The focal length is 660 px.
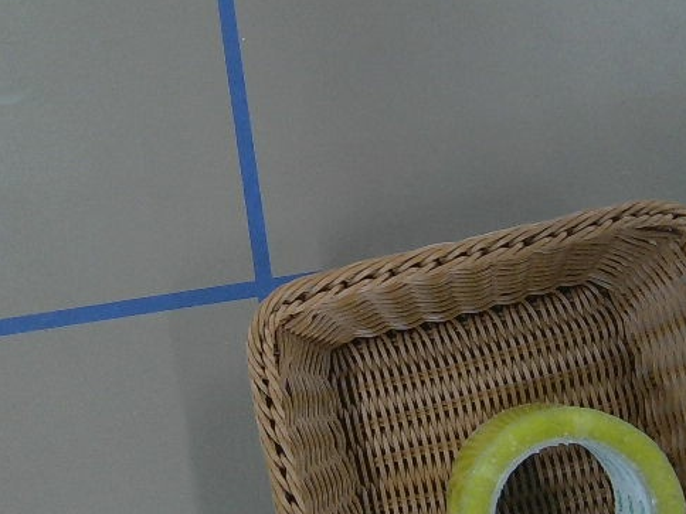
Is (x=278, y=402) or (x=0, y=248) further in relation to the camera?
(x=0, y=248)

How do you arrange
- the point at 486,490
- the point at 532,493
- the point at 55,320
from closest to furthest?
1. the point at 486,490
2. the point at 532,493
3. the point at 55,320

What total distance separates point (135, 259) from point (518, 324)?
0.772ft

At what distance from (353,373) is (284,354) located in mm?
56

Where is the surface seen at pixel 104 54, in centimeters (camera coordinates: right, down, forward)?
(-15.3, -13.0, 43.5)

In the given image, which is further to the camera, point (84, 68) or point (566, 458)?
point (84, 68)

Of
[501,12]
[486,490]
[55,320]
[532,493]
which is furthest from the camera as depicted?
[501,12]

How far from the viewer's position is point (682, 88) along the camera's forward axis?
1.372ft

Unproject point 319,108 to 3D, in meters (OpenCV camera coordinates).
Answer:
(-0.015, -0.094, 0.424)

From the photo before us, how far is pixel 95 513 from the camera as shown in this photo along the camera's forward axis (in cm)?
38.4

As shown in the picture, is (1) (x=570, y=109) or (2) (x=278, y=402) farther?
(1) (x=570, y=109)

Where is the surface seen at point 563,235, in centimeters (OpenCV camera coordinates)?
(11.2, -1.1, 33.4)

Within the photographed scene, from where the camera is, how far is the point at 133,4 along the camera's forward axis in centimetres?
44.0

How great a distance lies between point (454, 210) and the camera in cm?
40.9

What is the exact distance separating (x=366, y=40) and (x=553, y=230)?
0.184m

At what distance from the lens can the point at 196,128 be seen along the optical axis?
1.391ft

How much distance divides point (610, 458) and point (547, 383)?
56mm

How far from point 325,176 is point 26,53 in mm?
210

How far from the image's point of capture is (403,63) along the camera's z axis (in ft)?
1.402

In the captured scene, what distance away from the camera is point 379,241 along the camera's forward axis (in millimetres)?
407

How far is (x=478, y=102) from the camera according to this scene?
421 mm

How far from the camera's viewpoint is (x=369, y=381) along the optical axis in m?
0.378

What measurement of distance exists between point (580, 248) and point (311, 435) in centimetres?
17.5
